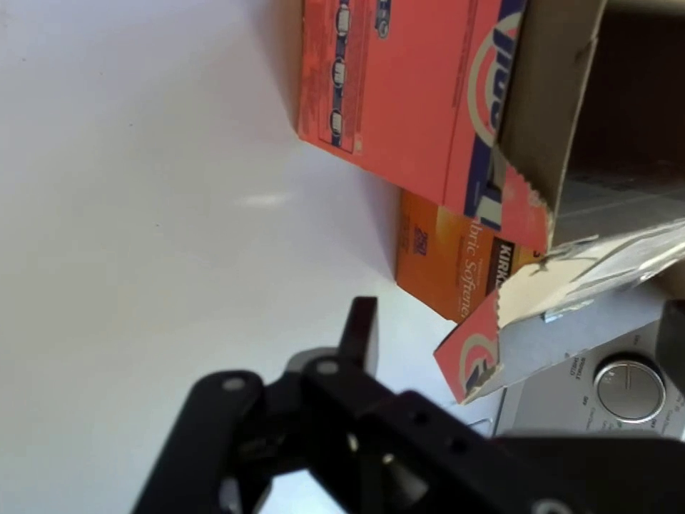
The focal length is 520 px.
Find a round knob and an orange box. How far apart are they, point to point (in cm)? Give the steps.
Round knob: at (630, 391), depth ≈ 50.9 cm
Orange box: at (397, 108), depth ≈ 26.3 cm
Offset in the image plane ≈ 29.8 cm
Depth offset = 50.9 - 26.3 = 24.6 cm
Straight-line distance = √(offset in the image plane² + depth offset²) = √(29.8² + 24.6²) = 38.6 cm
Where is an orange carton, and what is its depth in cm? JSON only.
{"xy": [435, 258], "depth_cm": 39.0}
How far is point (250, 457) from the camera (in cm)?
10.4
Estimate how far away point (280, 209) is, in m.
0.360
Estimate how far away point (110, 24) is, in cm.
26.7
